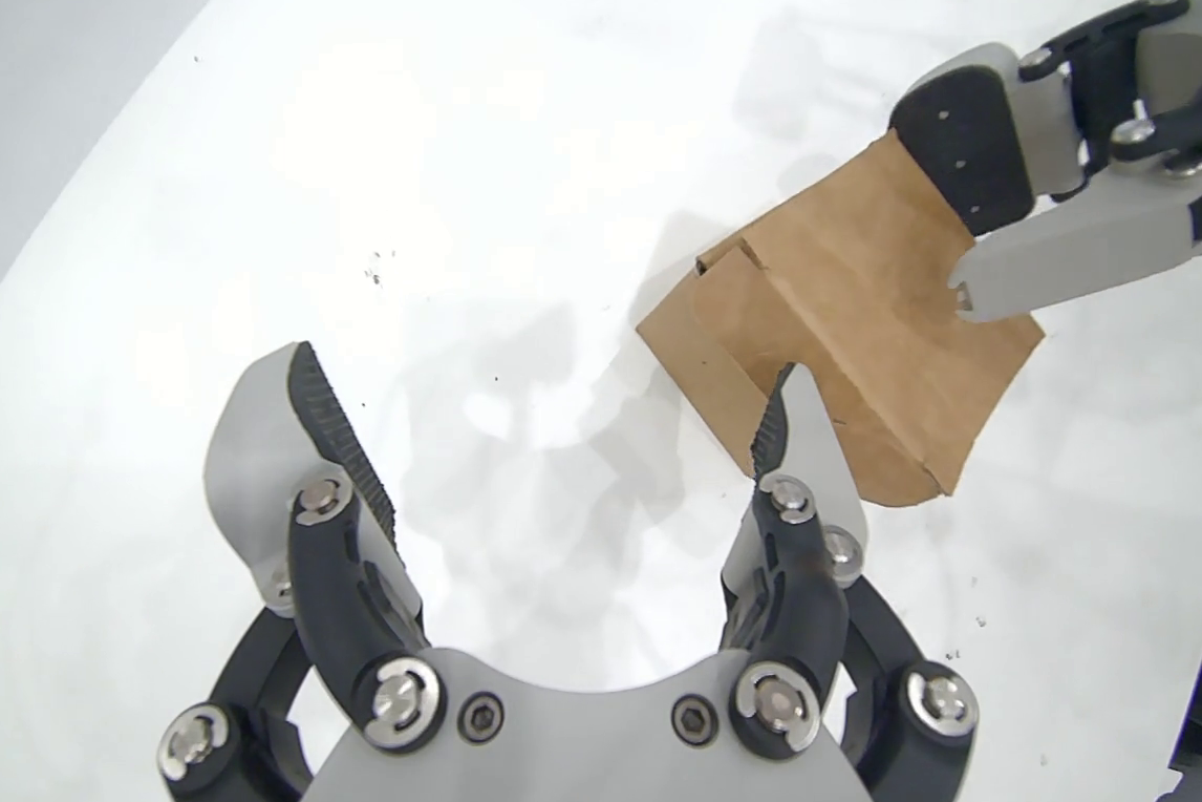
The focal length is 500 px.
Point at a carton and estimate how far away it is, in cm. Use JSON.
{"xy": [835, 338], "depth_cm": 12.5}
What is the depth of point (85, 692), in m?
0.17
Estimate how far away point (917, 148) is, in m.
0.15
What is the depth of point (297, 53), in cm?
21.8
